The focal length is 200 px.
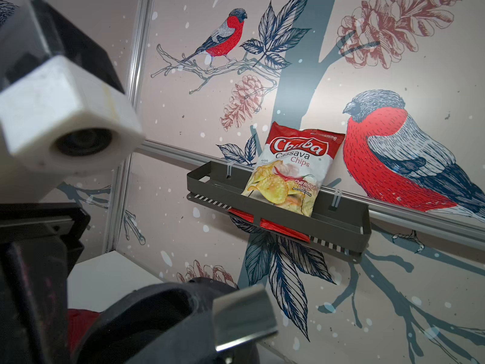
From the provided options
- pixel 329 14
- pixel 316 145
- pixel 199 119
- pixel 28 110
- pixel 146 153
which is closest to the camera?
pixel 28 110

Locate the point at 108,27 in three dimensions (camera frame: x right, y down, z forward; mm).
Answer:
(-437, -468, 628)

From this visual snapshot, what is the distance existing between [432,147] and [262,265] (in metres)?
0.484

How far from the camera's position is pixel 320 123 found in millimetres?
550

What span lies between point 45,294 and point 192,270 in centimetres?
68.3

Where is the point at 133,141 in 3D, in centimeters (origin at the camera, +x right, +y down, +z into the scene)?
(-4.6, -1.6, 8.2)

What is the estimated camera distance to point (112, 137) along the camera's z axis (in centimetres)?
7.4

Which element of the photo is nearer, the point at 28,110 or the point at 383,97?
the point at 28,110

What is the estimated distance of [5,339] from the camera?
0.062 meters

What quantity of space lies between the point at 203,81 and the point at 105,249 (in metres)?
0.733

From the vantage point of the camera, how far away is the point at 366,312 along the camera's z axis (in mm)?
530

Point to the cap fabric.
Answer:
(138, 318)

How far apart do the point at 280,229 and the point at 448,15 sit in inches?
21.18

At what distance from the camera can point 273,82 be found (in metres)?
0.587

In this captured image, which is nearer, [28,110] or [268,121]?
[28,110]

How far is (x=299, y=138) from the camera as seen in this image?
20.74 inches

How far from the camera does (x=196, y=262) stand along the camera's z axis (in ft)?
2.304

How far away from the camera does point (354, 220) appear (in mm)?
478
